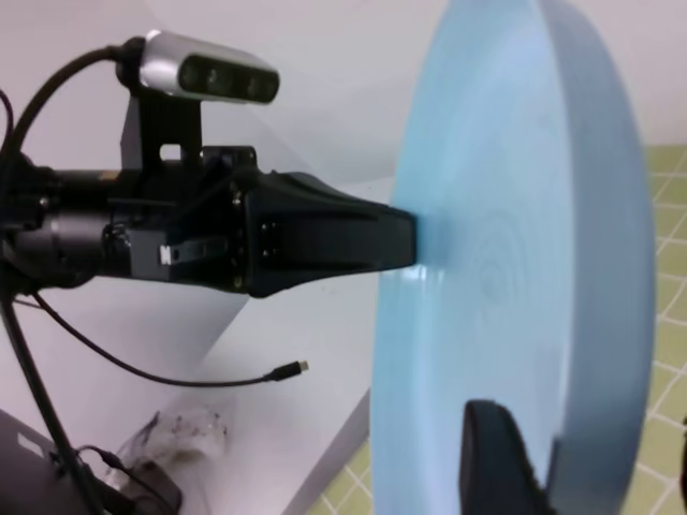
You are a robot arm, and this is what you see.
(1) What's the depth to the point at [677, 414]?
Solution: 44.8 centimeters
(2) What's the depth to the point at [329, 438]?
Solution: 73.1 centimeters
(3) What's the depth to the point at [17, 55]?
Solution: 103.6 centimeters
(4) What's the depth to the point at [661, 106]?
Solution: 56.7 centimeters
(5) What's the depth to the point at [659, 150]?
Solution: 62.0 centimeters
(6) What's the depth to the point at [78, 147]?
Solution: 107.3 centimeters
